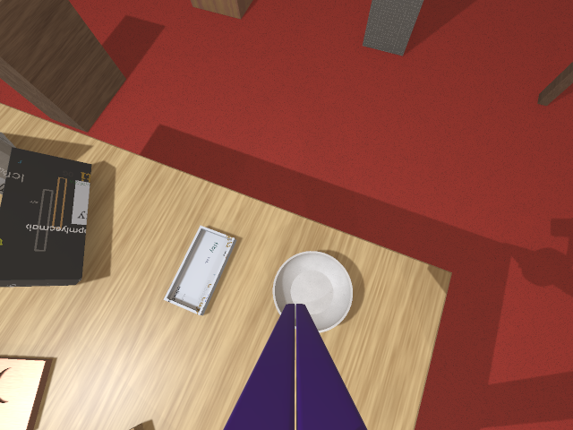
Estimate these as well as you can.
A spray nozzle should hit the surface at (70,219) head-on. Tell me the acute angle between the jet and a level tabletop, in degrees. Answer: 43 deg
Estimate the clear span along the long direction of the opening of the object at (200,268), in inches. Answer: 3.4 inches
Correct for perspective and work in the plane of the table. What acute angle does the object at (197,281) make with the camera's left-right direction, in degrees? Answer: 69 deg
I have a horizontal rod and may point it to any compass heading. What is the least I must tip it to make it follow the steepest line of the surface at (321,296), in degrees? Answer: 0 deg
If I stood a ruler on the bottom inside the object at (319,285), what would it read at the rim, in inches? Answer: 0.7 inches
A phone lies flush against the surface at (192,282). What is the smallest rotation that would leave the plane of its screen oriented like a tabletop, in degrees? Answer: 0 deg
